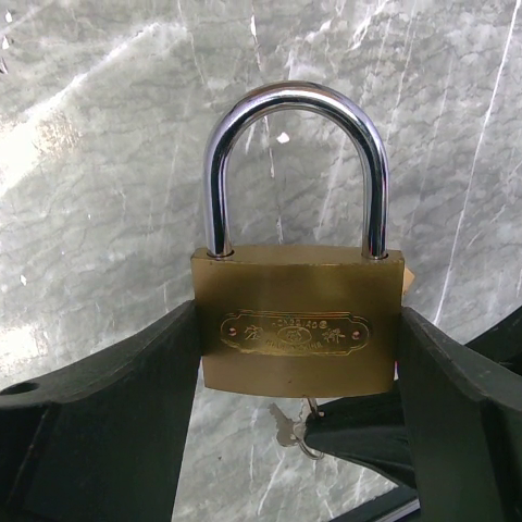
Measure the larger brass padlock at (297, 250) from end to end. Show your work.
True size ~ 9.9 cm
Edge pixels: (297, 82), (297, 396)
Apparent size = 396 - 82 = 314 px
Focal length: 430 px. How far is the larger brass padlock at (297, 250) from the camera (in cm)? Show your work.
Depth = focal length * true size / apparent size = 430 * 9.9 / 314 = 13.6 cm
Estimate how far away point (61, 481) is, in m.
0.066
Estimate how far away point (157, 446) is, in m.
0.102
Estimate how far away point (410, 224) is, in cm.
27.9
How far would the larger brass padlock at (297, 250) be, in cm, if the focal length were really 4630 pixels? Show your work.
Depth = focal length * true size / apparent size = 4630 * 9.9 / 314 = 146.0 cm
